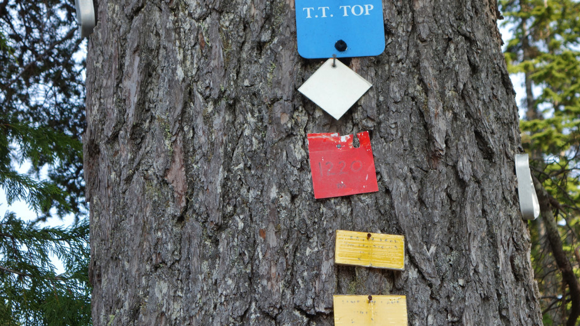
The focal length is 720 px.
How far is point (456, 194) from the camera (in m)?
0.91
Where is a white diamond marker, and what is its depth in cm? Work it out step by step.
Pixel: (334, 88)
Endpoints: (297, 89), (371, 87)
Size in pixels = sqrt((371 - 297)^2 + (89 - 87)^2) = 74 px
Actual size ≈ 9.2 cm
Distance = focal length * actual size / size in pixels = 720 * 9.2 / 74 = 89.5 cm
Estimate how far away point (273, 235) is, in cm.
87.0
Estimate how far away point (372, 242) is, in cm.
87.4
